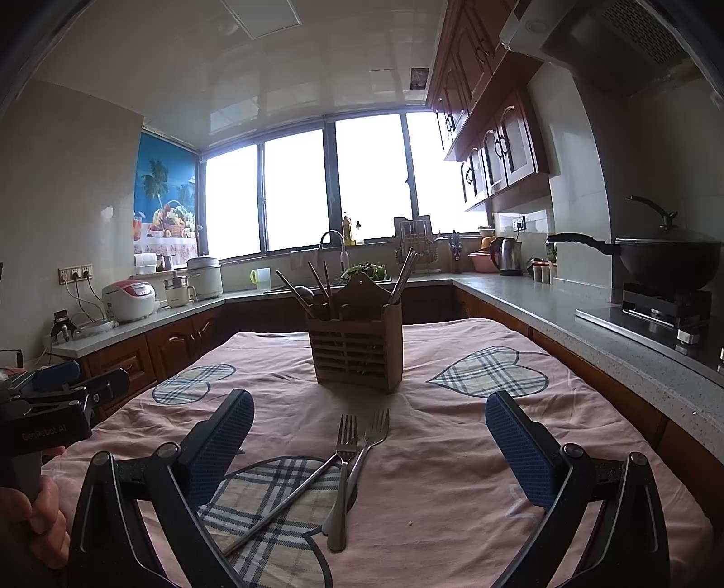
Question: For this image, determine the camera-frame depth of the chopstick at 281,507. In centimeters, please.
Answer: roughly 19.7 centimeters

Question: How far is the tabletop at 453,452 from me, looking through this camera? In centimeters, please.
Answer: roughly 25.1 centimeters

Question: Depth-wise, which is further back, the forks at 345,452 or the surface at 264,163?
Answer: the surface at 264,163

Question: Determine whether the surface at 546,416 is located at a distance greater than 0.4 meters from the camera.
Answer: no

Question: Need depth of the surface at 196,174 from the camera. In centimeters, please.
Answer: roughly 212.7 centimeters

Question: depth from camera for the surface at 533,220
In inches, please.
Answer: roughly 55.1 inches

